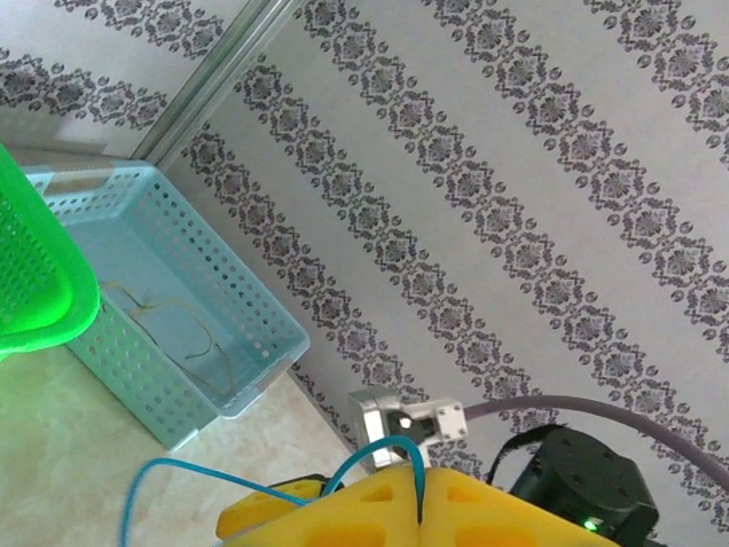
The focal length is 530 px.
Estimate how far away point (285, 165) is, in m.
0.750
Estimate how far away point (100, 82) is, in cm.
63.7
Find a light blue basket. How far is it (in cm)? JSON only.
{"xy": [224, 365], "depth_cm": 62.4}
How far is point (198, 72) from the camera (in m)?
0.729
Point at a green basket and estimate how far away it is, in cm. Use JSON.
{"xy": [47, 289], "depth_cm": 42.5}
